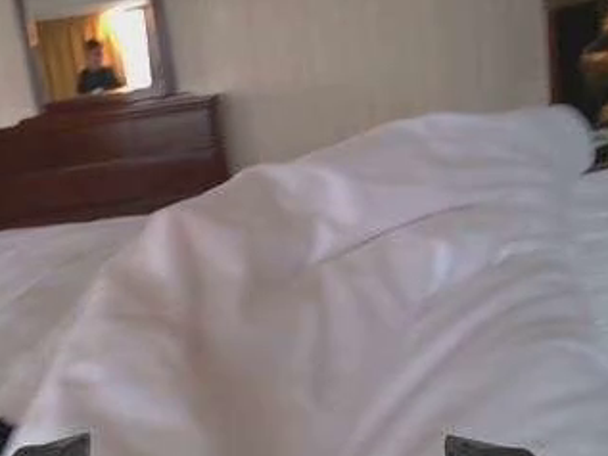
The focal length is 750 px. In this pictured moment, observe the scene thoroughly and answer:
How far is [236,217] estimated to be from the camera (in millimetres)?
524

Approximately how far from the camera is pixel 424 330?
575 mm

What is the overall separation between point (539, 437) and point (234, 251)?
21.1cm

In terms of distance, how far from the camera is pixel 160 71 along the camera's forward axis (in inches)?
141.84

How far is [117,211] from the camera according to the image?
3.305m

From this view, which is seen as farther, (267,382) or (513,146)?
(513,146)

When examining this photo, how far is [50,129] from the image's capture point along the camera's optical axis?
3227 mm

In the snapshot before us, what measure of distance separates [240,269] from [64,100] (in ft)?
11.134

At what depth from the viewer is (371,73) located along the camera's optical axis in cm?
367.4

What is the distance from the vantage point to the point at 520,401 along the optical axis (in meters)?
0.467

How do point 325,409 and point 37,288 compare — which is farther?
point 37,288

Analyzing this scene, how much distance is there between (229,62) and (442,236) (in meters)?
3.094

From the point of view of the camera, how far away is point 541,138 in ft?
3.692

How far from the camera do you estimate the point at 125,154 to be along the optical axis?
3259 mm

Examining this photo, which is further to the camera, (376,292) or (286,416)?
(376,292)

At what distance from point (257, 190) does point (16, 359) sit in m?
0.472

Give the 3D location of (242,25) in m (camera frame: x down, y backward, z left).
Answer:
(-0.953, -3.612, 0.298)

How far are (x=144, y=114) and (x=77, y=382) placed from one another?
3042 millimetres

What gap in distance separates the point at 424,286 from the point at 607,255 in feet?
2.279

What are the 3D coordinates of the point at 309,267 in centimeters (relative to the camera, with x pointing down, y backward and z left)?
(3.2, -59.4, -0.3)

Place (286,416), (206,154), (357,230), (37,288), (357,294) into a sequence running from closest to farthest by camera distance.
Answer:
(286,416)
(357,294)
(357,230)
(37,288)
(206,154)

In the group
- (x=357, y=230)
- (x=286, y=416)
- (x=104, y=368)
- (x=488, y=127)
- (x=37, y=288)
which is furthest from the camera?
(x=37, y=288)

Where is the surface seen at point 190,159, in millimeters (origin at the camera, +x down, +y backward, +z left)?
(-292, -3271, 498)
